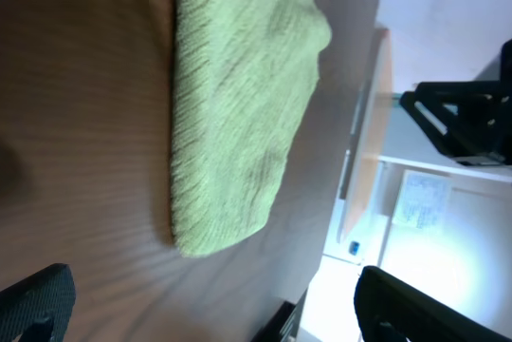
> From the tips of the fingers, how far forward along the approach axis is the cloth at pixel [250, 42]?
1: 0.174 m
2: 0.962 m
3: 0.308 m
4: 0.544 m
1: 0.174 m
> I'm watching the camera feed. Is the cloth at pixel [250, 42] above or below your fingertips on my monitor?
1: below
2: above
2: above
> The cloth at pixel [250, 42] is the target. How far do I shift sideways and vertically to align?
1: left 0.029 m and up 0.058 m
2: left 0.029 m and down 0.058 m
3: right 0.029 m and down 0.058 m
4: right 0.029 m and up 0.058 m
4: right 0.029 m and up 0.058 m
